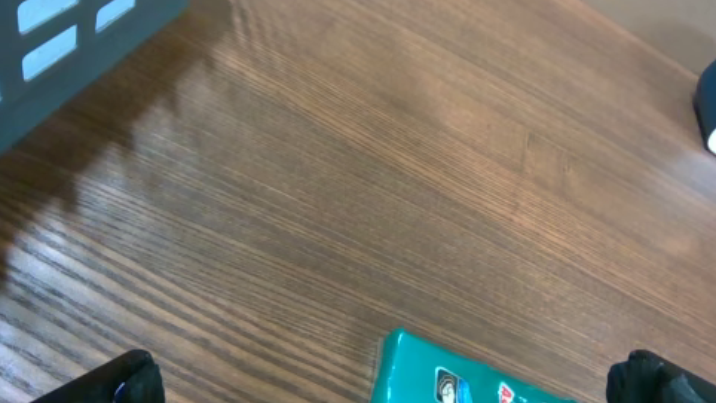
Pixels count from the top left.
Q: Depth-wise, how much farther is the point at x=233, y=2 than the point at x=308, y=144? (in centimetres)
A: 4.1 centimeters
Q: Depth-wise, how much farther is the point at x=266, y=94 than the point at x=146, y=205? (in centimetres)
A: 6.1 centimeters
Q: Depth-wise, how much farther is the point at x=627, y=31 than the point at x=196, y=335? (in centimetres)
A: 34.0 centimeters
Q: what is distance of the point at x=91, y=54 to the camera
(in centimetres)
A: 21.8 centimeters
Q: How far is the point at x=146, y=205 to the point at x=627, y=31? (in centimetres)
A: 55.1 centimeters
